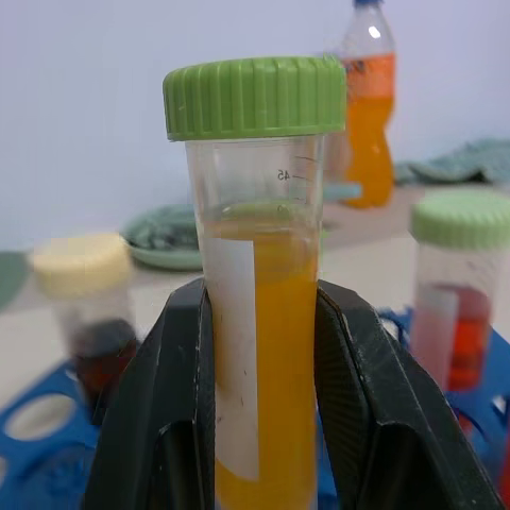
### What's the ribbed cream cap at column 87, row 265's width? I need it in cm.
3.0 centimeters

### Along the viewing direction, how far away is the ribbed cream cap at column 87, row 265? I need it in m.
0.135 meters

